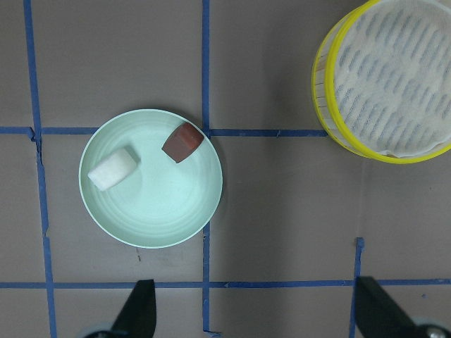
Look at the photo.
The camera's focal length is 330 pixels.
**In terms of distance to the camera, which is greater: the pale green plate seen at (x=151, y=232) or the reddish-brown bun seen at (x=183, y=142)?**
the pale green plate

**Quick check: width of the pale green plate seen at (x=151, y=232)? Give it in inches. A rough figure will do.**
8 inches

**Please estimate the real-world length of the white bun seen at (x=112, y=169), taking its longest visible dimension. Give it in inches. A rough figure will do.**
2 inches

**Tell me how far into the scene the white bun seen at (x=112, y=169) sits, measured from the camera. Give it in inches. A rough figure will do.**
17 inches

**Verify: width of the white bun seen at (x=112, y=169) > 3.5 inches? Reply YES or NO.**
NO

